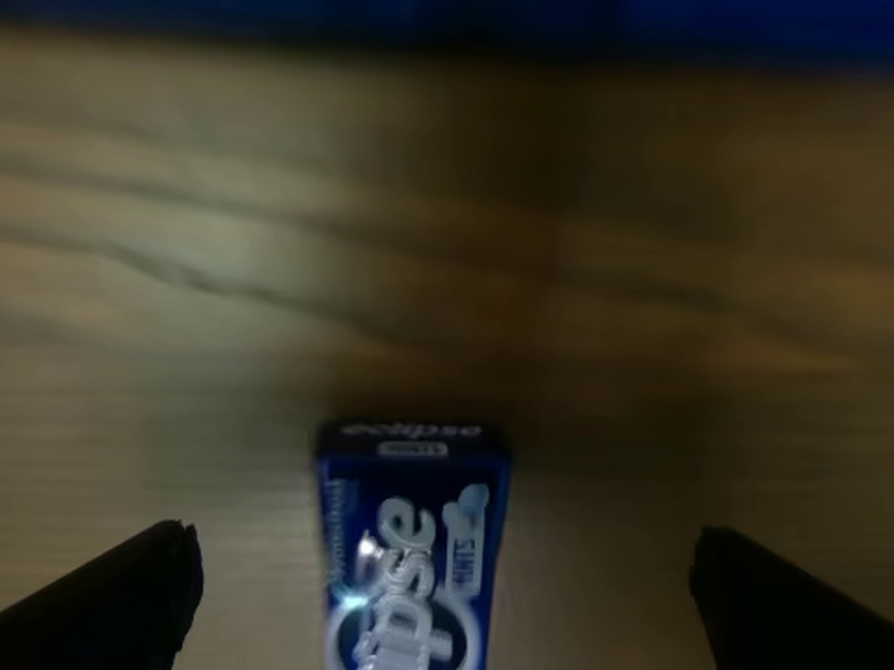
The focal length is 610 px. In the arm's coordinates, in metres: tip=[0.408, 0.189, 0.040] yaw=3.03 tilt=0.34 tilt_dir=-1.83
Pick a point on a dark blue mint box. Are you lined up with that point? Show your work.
Dark blue mint box: at (412, 473)
Where the gripper would land: (448, 461)
Gap right in the image ~ -0.008 m
Gap up in the image ~ -0.002 m
Image right, in the arm's axes = (cos(yaw), sin(yaw)) = (cos(3.03), sin(3.03)) = (-0.994, 0.111)
Image up, in the arm's axes = (-sin(yaw), cos(yaw)) = (-0.111, -0.994)
Move = gap right * image right + gap up * image up = -0.008 * (-0.994, 0.111) + (-0.002) * (-0.111, -0.994) = (0.008, 0.001) m
Goal = tip + move = (0.408, 0.189) + (0.008, 0.001) = (0.416, 0.190) m
Distance to move = sqrt(0.008**2 + 0.001**2) = 0.008 m
Lined up (within 0.02 m)? 0.008 < 0.02, so yes
